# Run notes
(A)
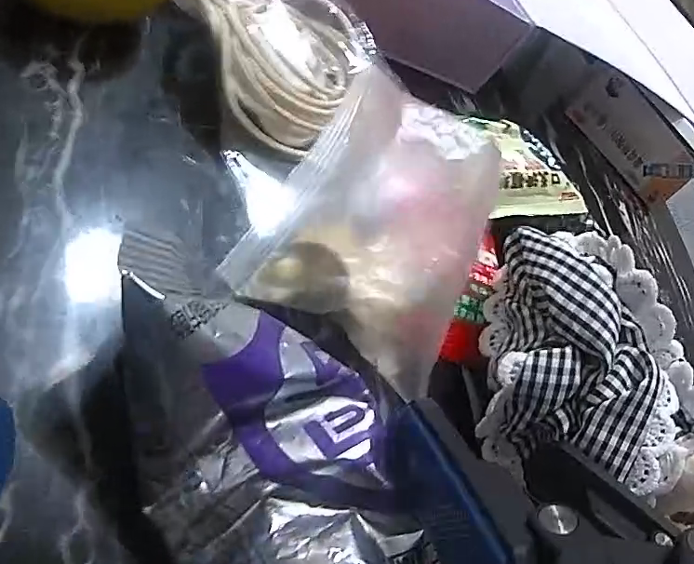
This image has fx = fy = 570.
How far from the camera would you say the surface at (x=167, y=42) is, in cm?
19.8cm

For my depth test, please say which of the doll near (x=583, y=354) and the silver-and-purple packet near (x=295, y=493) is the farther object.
The doll

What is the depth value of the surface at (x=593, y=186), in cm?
37.4cm

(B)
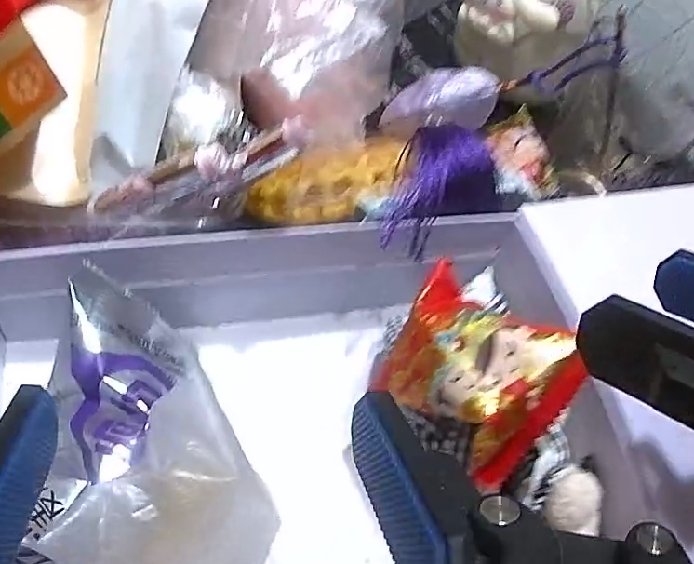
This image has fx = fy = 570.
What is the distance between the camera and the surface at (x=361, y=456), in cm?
11.8cm

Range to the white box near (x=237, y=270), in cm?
20.7cm

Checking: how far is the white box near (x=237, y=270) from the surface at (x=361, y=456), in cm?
10.7cm

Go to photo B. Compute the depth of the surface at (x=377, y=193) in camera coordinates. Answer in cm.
22.3cm

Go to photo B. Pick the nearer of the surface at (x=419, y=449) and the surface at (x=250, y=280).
The surface at (x=419, y=449)

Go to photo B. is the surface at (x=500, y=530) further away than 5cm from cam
Yes

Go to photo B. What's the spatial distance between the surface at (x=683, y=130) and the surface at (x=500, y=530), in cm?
27.5cm

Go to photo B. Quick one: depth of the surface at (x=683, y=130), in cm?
26.9cm

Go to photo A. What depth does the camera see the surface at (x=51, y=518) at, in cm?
10.4cm

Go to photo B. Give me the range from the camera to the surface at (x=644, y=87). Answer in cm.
27.4cm

